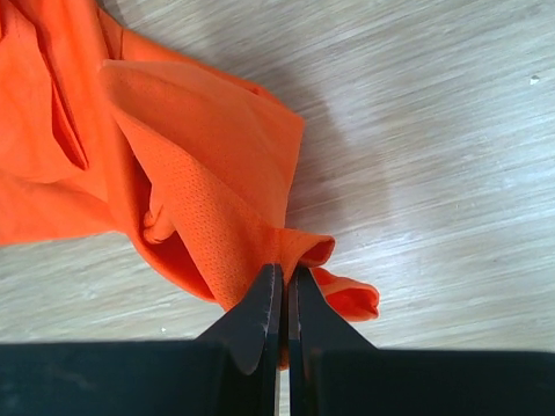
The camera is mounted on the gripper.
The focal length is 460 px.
The 3D distance between the point at <498, 371> and the point at <298, 194> comes to 0.256 m.
The 3D distance between the point at <240, 60> and the point at <352, 42> comes to 0.068 m.
The 3D distance between the point at <530, 81> and the point at <158, 333> comes to 0.300 m.
The distance between the lens and the point at <352, 42> is 0.256 m.
The camera sees the point at <403, 195> at a depth of 0.271 m.
